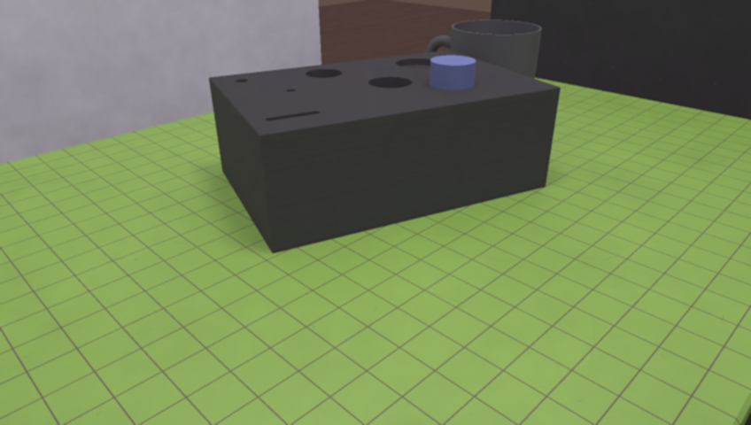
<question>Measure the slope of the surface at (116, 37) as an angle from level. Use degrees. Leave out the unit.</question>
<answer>90</answer>
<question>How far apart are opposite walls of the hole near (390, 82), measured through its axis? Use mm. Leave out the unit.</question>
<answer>31</answer>
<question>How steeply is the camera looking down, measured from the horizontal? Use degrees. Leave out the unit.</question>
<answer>28</answer>
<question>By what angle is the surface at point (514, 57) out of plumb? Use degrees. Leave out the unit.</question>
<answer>1</answer>
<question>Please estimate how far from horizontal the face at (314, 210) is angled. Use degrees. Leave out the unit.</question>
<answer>90</answer>
